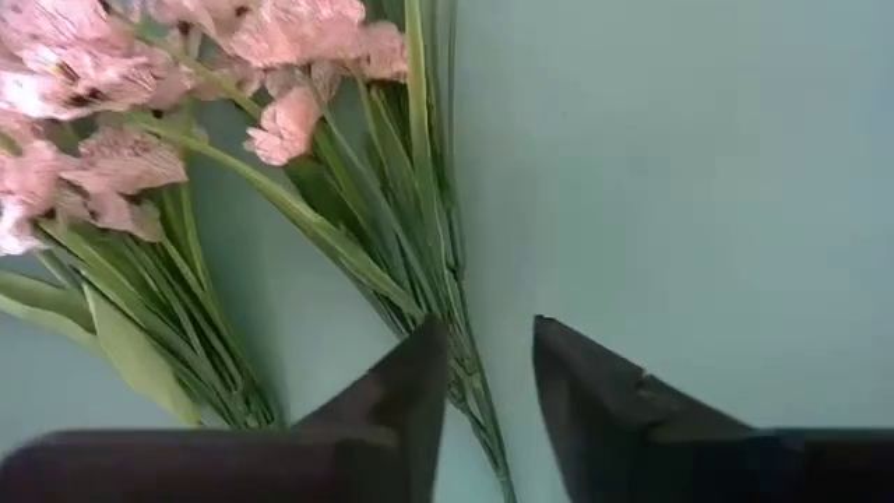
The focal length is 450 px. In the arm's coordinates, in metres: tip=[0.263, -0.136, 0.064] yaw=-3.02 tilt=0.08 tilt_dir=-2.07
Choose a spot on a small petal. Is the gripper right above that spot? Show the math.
Small petal: pixel (132, 162)
Spot straight below the gripper: (469, 258)
Offset right in the picture ≈ -0.104 m
Offset up in the picture ≈ 0.039 m
Picture right, in the arm's axes = (cos(yaw), sin(yaw)) = (cos(-3.02), sin(-3.02)) = (-0.993, -0.121)
Picture up, in the arm's axes = (-sin(yaw), cos(yaw)) = (0.121, -0.993)
Move = offset right · picture right + offset up · picture up = -0.104 · (-0.993, -0.121) + 0.039 · (0.121, -0.993) = (0.108, -0.026) m
Target = tip + move = (0.263, -0.136) + (0.108, -0.026) = (0.371, -0.162) m
Length of the move = √(0.108² + (-0.026)²) = 0.111 m
Lined up (within 0.02 m)? 0.111 ≥ 0.02, so no
